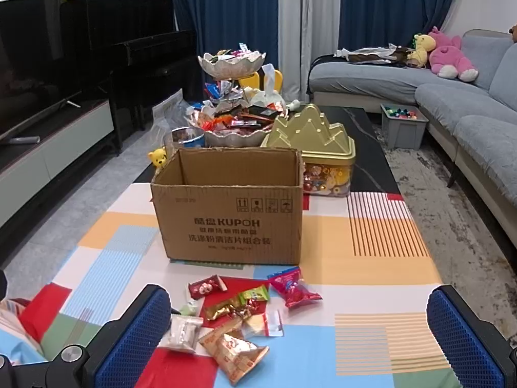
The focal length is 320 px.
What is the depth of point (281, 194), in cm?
44.0
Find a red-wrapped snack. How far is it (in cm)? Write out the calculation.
Location: (287, 283)
Edges: (281, 272), (305, 304)
Size in the image = √((305 - 281)² + (304 - 272)²) = 40 px
Real size ≈ 5.9 cm
Depth = focal length · real size / size in the image = 320 · 5.9 / 40 = 47.2 cm
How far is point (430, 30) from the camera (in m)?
2.485
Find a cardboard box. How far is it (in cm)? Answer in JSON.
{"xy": [227, 206], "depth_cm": 45.0}
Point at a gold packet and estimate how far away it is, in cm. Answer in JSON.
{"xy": [236, 354], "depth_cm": 33.9}
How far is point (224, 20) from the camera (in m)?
2.509
